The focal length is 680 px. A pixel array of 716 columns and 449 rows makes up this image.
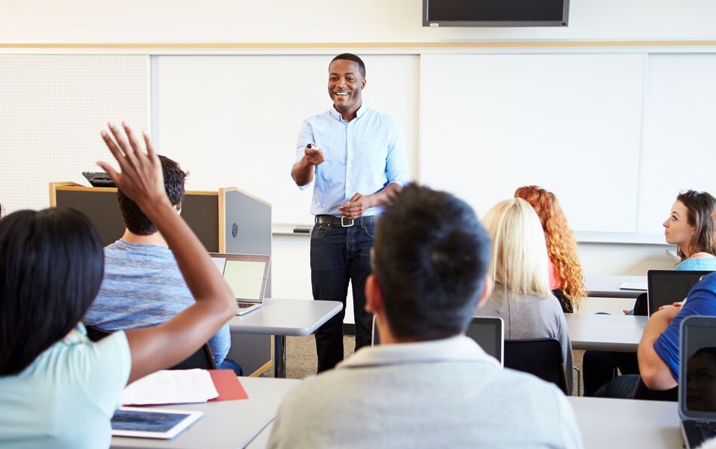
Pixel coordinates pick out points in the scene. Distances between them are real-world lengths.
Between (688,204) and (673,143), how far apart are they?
201 centimetres

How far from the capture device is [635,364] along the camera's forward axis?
9.39ft

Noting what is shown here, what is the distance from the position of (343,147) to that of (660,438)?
2532 mm

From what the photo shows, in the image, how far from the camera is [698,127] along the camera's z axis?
4.72m

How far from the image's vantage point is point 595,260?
4.95 meters

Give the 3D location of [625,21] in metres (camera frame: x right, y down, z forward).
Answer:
(1.88, -1.43, 4.75)

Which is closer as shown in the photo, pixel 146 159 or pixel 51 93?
pixel 146 159

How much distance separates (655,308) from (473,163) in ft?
8.41

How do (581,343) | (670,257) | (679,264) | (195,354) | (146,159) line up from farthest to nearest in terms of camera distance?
(670,257)
(679,264)
(581,343)
(195,354)
(146,159)

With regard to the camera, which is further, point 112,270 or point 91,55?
point 91,55

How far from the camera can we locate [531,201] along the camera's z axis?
2887 millimetres

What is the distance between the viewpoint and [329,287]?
3.41 metres

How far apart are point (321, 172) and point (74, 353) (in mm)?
2539

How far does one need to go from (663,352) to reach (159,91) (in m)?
4.60

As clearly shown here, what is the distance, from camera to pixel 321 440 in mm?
876

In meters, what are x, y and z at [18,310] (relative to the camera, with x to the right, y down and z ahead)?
(-0.55, 0.14, 1.14)

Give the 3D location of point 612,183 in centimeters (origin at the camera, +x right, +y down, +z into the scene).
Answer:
(183, -30, 484)

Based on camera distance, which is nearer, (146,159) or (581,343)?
(146,159)

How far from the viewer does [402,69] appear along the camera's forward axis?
5.05m

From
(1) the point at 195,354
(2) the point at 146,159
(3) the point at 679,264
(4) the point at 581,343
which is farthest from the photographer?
(3) the point at 679,264

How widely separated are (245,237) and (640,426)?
2.44 meters

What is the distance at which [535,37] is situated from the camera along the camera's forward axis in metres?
4.86

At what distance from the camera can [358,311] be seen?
132 inches
